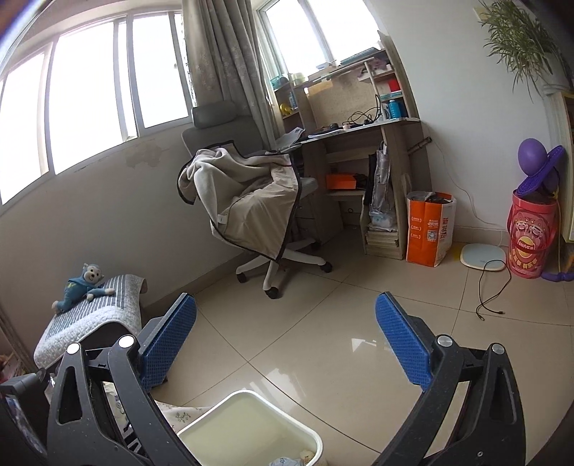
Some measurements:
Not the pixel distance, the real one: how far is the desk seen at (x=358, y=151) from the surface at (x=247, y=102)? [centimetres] around 80 cm
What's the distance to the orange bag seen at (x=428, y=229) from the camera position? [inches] around 34 in
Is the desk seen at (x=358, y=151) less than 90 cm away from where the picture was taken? no
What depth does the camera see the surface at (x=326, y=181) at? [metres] around 1.47 m
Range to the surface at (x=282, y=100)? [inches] around 61 in
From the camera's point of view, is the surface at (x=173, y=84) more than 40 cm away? yes
